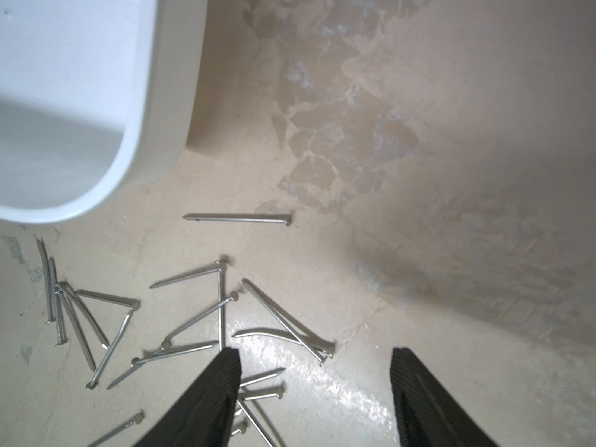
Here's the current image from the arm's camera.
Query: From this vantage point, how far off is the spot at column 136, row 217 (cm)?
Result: Depth: 21.8 cm.
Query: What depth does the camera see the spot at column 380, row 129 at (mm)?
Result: I'd estimate 153 mm.
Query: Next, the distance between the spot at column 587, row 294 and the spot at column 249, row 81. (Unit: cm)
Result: Roughly 23.4 cm in a straight line.
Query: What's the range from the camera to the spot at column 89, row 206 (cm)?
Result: Its depth is about 10.8 cm.
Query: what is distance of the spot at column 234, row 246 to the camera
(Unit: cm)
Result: 18.6 cm or so.
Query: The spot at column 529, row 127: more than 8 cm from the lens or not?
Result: yes
